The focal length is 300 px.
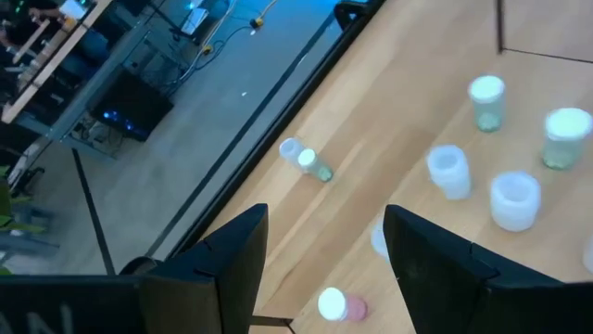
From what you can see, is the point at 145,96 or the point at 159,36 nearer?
the point at 145,96

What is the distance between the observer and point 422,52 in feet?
1.527

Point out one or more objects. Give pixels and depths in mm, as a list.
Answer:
- greenish bottle (310, 162): 404 mm

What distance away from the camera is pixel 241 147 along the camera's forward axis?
2.005 metres

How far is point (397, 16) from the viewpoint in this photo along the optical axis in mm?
530

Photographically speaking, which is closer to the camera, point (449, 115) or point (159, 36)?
point (449, 115)

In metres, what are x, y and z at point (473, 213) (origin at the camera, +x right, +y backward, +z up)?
(0.170, -0.290, -0.043)

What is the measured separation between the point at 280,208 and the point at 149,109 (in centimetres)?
273.0

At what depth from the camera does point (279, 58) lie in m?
2.217

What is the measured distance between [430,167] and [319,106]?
293 millimetres

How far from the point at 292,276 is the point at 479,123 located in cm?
29.5

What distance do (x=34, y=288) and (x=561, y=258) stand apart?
0.327m

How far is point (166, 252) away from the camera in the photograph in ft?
6.347

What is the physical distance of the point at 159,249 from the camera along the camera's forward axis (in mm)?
1988

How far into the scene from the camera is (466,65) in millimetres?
415

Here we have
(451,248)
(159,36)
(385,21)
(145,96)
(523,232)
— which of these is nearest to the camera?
(451,248)

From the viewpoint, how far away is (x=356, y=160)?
440mm

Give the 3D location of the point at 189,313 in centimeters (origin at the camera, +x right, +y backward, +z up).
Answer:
(-1.8, -4.9, -2.3)
